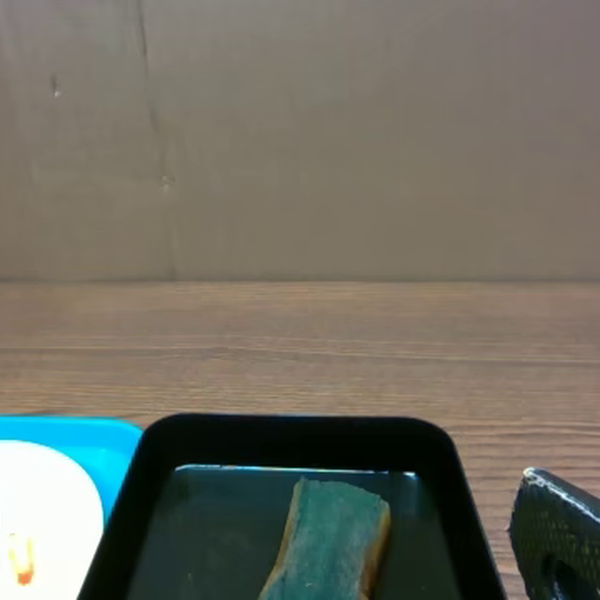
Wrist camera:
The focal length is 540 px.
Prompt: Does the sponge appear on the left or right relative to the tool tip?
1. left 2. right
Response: 2.

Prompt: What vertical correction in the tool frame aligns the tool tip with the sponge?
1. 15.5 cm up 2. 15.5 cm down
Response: 2.

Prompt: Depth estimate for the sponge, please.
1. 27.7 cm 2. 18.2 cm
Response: 1.

